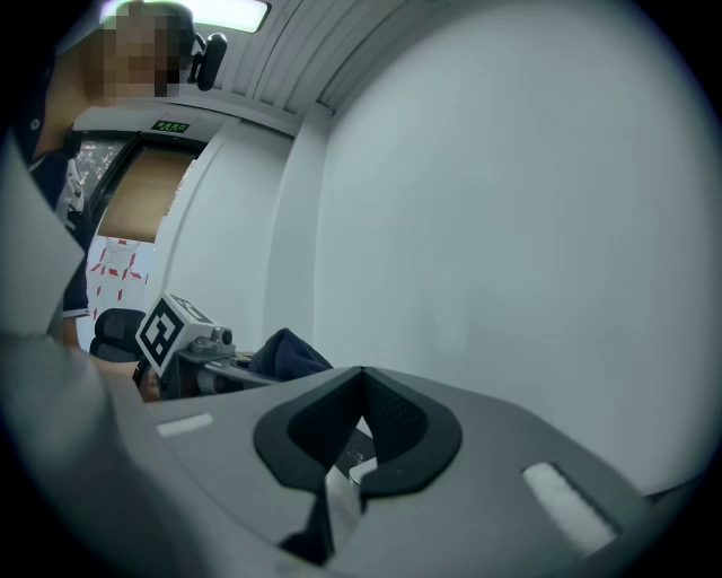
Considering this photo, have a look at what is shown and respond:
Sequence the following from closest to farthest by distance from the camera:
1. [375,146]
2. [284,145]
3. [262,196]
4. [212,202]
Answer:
[375,146] → [212,202] → [262,196] → [284,145]

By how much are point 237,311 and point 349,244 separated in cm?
69.4

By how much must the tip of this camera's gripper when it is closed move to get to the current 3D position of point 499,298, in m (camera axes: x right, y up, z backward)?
(0.208, 0.031, -0.103)

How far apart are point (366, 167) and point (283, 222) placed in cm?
41.3

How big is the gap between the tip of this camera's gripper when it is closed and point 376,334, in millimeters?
296

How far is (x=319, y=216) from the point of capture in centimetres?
78.6

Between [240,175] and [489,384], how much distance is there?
59.71 inches

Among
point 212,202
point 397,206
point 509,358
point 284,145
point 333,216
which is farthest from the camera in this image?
point 284,145

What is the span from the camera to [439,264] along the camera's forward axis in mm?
298

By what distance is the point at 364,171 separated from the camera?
0.547m

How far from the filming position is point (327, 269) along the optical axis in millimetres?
630

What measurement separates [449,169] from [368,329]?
40.7cm

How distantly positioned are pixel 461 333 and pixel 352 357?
298mm

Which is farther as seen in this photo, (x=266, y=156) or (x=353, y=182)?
(x=266, y=156)

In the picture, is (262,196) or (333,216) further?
(262,196)

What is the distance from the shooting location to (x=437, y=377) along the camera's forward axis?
0.857 feet

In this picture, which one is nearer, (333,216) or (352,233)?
(352,233)

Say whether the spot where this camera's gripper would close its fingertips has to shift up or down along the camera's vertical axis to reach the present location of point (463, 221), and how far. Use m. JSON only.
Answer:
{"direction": "up", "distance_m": 0.163}

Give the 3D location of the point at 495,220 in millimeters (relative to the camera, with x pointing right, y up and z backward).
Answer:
(213, 100, -221)

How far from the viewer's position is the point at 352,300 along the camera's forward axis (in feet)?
1.584

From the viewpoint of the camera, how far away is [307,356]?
16.0 centimetres

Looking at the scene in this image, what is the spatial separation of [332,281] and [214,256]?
0.717 meters

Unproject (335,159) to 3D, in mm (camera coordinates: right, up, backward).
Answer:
(-142, 664, -792)

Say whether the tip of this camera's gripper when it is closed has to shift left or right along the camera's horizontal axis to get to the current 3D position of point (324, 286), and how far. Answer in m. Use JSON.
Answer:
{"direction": "left", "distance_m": 0.134}

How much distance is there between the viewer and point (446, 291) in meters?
0.280

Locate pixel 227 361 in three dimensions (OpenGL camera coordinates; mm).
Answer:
(-147, -86, -147)

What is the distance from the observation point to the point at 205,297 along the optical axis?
0.678m
